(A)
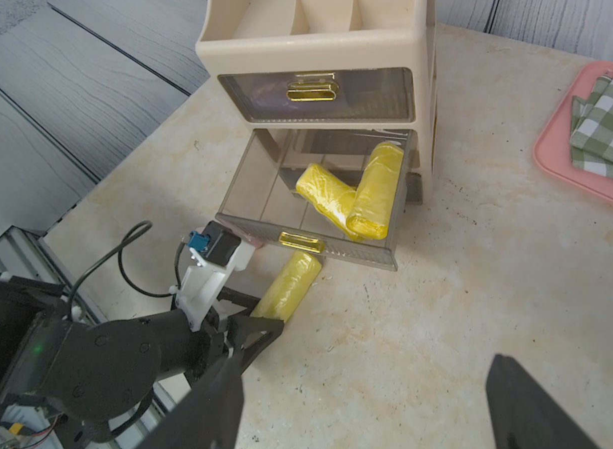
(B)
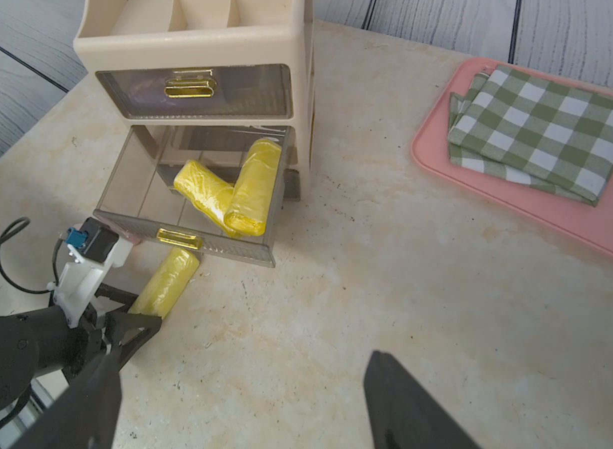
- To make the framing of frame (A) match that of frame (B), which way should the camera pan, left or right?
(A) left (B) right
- B
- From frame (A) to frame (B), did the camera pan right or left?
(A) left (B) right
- B
